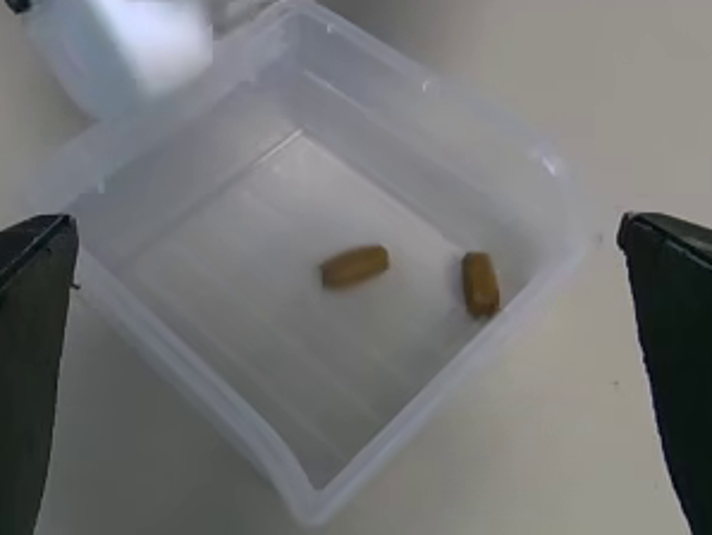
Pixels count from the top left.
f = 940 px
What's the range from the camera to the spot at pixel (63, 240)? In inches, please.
4.6 inches
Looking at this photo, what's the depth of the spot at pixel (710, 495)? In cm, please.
10.3 centimetres
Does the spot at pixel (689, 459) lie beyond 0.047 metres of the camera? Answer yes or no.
yes
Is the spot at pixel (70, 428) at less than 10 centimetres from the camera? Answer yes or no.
no
